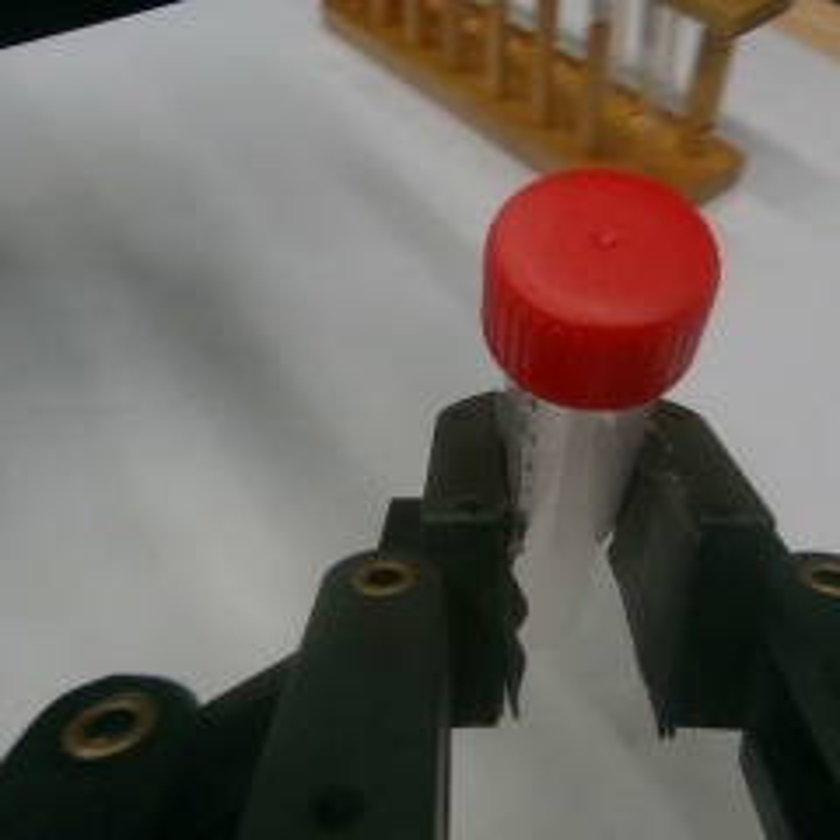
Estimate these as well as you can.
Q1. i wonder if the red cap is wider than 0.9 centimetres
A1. yes

